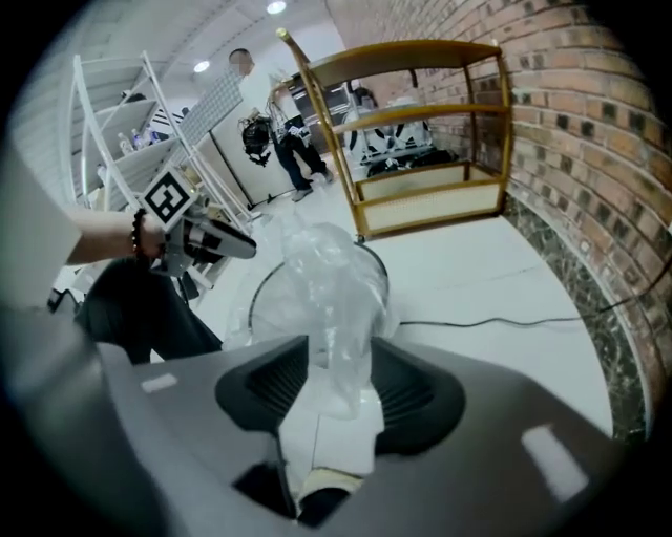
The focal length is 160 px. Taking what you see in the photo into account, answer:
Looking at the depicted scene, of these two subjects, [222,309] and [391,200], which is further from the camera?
[222,309]

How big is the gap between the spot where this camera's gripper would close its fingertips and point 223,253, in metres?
0.213

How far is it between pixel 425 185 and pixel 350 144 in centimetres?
77.0

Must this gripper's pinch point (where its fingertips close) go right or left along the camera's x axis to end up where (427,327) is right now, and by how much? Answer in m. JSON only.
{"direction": "right", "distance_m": 0.242}

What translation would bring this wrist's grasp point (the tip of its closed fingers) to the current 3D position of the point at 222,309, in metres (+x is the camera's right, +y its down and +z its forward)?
(-0.635, 0.203, 0.637)

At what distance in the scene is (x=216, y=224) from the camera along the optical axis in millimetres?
236

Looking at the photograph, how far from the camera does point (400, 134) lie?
101.3 centimetres

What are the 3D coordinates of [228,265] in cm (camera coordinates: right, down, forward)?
(-85.1, 1.8, 108.5)

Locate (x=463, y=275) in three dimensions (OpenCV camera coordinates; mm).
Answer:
(398, 38, 429)

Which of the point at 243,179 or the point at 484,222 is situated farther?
the point at 243,179

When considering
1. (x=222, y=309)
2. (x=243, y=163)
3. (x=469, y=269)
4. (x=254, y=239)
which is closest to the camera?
(x=469, y=269)

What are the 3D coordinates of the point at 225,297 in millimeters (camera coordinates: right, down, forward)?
(-670, 200, 814)

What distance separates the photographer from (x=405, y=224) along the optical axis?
0.613m

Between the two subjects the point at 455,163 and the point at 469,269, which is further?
the point at 455,163

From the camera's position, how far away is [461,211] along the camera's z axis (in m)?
0.534

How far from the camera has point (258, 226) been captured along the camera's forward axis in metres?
1.355

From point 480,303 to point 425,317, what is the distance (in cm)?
16.7

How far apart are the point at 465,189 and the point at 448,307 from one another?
1.466 ft

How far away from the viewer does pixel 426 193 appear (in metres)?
0.511

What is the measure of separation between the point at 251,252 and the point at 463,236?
0.706 m

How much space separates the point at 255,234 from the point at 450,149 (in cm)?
166.1

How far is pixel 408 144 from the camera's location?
105.5 centimetres

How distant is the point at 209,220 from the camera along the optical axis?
0.213 metres

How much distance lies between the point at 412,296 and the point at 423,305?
0.152ft

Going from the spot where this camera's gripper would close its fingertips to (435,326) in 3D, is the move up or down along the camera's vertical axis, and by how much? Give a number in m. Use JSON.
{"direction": "down", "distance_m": 0.113}

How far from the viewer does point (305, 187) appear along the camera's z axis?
1.645 m

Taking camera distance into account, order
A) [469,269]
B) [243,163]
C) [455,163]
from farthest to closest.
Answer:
[243,163]
[455,163]
[469,269]
